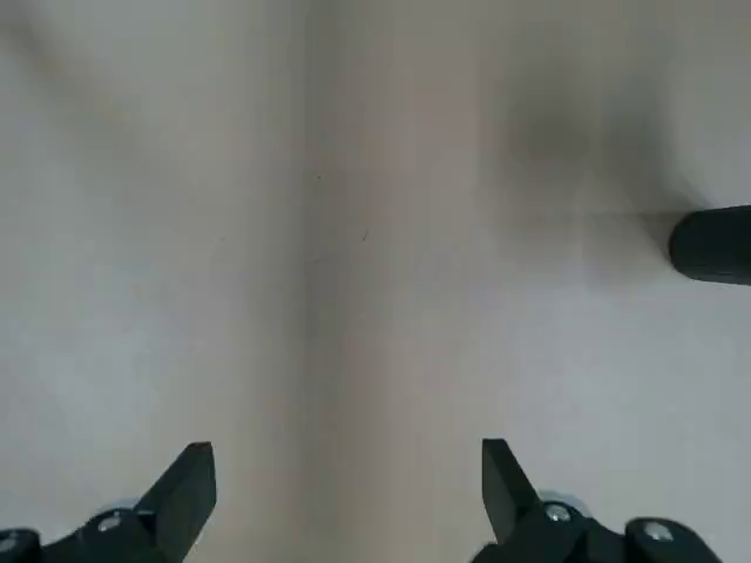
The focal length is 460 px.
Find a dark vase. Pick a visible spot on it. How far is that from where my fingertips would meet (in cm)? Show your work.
Where the fingertips would meet: pixel (352, 442), depth ≈ 15.6 cm
Dark vase: pixel (714, 245), depth ≈ 51.5 cm
Ahead = object depth - fingertip depth = 51.5 - 15.6 = 35.9 cm
Right of the fingertips ≈ 39.4 cm
Down from the fingertips ≈ -9.8 cm
Total distance = sqrt(ahead^2 + right^2 + down^2) = sqrt(35.9^2 + 39.4^2 + (-9.8)^2) = 54.2 cm
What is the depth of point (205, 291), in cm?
62.0
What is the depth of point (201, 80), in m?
0.597
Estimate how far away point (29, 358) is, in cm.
63.0
